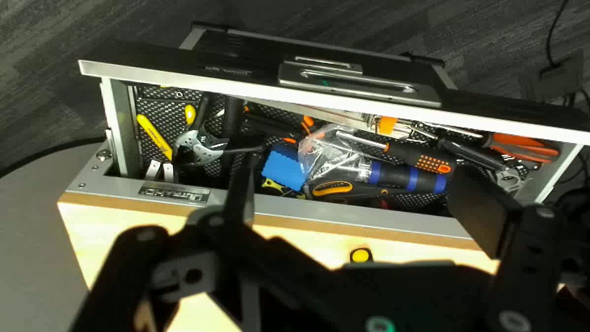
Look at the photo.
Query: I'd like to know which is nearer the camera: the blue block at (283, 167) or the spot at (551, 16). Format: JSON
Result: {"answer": "blue block at (283, 167)"}
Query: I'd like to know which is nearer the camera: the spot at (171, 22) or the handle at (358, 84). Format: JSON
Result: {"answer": "handle at (358, 84)"}
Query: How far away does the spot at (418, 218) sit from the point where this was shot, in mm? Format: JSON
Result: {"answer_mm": 554}
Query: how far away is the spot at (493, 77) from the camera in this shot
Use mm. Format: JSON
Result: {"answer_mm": 1356}
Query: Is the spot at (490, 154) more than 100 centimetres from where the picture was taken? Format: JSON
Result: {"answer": false}
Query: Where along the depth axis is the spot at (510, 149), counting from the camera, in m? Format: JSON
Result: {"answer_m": 0.546}
